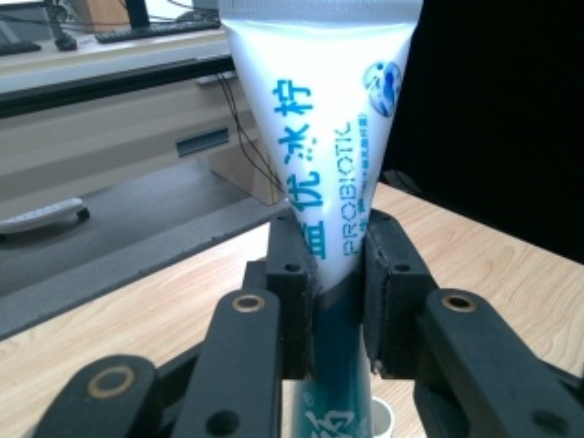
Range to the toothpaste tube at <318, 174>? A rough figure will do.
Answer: I'd estimate 83 millimeters.
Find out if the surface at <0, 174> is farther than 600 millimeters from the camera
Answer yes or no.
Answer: yes
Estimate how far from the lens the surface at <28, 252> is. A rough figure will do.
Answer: Roughly 1538 millimeters from the viewpoint.
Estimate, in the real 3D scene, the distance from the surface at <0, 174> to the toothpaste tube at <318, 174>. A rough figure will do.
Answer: I'd say 1327 millimeters.
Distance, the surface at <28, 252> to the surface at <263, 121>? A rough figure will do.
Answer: 1788 millimeters or so.
